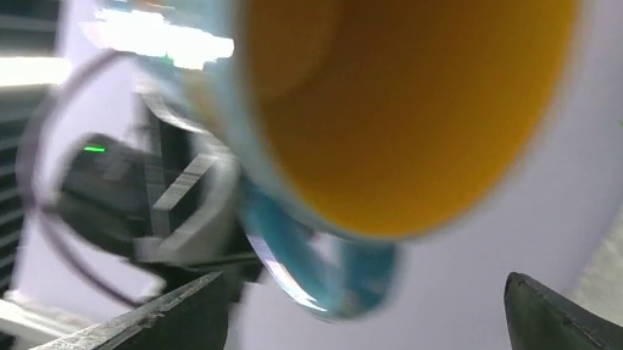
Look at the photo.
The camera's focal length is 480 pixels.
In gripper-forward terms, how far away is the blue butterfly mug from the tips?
5.3 centimeters
